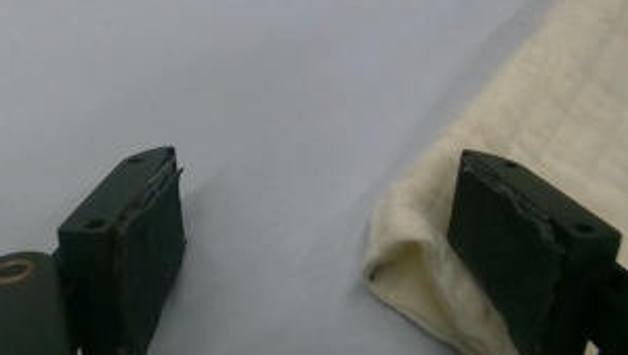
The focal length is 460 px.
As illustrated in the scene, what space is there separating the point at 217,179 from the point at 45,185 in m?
0.042

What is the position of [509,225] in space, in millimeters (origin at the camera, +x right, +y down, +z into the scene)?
(33, 8, 79)

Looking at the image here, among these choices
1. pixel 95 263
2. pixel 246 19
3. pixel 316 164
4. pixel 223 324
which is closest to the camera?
pixel 95 263

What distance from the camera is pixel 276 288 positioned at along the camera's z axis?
0.101 m

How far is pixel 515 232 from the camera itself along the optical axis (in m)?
0.077

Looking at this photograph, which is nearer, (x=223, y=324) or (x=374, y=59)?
(x=223, y=324)

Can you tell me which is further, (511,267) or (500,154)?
(500,154)

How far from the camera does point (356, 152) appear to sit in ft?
0.397

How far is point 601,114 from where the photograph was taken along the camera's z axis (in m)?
0.134

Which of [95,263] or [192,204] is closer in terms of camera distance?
[95,263]

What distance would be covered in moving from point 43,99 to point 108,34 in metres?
0.028

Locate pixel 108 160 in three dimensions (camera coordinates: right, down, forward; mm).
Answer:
(-52, -4, 113)

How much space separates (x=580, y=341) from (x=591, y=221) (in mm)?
19

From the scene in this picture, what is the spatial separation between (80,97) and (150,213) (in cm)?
6.5

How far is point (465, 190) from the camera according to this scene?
9.2 centimetres

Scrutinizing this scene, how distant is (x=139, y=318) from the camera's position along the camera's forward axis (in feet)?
0.230

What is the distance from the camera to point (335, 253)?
4.20 inches

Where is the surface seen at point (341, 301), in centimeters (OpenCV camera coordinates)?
(0.6, 2.8, 10.1)

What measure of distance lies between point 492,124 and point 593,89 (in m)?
0.040

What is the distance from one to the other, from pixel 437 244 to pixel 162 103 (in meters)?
0.080

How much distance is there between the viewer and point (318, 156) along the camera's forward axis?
11.9 cm

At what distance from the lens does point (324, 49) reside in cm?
13.8

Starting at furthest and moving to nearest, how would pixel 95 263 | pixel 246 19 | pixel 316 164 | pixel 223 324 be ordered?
pixel 246 19
pixel 316 164
pixel 223 324
pixel 95 263
